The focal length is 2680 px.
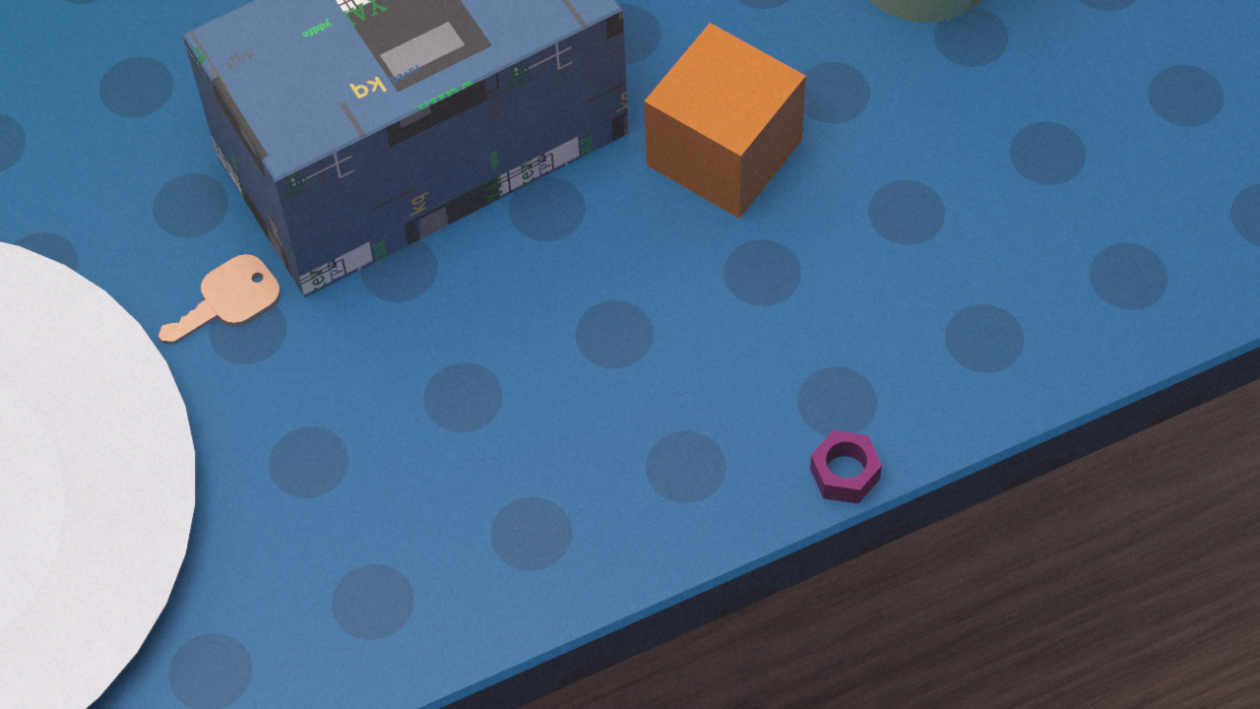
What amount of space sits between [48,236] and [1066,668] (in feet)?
2.466

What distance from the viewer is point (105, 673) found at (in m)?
0.801

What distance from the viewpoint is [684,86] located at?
87.1cm

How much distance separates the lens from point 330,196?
0.839 metres

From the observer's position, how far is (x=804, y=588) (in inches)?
58.93

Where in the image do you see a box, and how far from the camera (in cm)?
(400, 113), 82.7 cm

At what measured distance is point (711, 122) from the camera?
86.3 centimetres

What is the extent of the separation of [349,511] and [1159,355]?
26.3cm

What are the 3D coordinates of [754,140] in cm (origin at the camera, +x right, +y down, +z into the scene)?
(4.0, -6.9, 86.1)

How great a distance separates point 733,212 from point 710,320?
0.135 ft

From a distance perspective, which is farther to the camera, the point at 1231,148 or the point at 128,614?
the point at 1231,148

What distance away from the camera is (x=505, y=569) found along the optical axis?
0.830 metres

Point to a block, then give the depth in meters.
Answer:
(724, 120), 0.864 meters

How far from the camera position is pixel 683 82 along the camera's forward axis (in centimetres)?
87.1

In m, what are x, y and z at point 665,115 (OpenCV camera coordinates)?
(0.012, -0.077, 0.867)

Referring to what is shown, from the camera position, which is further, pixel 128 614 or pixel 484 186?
pixel 484 186

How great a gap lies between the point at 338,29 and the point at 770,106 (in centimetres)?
14.1

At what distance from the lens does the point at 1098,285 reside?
0.874 metres

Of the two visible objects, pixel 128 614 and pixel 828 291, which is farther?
pixel 828 291
